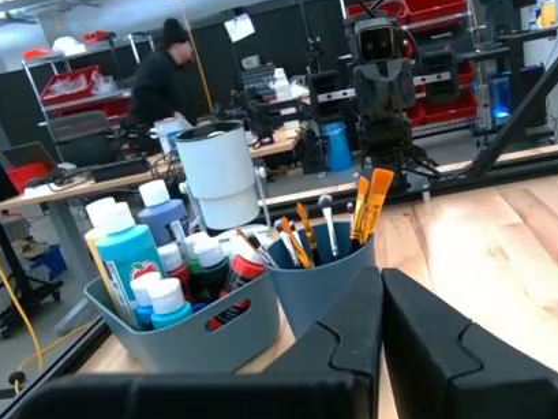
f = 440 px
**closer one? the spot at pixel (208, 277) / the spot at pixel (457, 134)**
Between the spot at pixel (208, 277) and the spot at pixel (457, 134), the one closer to the camera is the spot at pixel (208, 277).

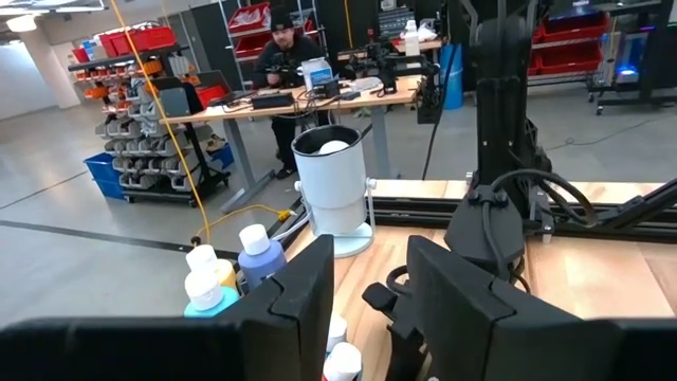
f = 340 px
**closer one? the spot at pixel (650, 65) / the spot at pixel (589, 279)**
Between the spot at pixel (650, 65) and the spot at pixel (589, 279), the one closer to the camera is the spot at pixel (589, 279).

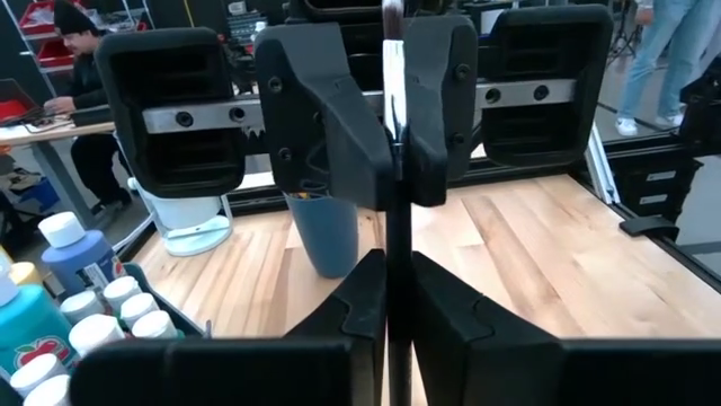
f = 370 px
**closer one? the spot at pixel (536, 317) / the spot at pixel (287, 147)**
Between the spot at pixel (536, 317) and the spot at pixel (287, 147), the one closer to the camera is the spot at pixel (287, 147).

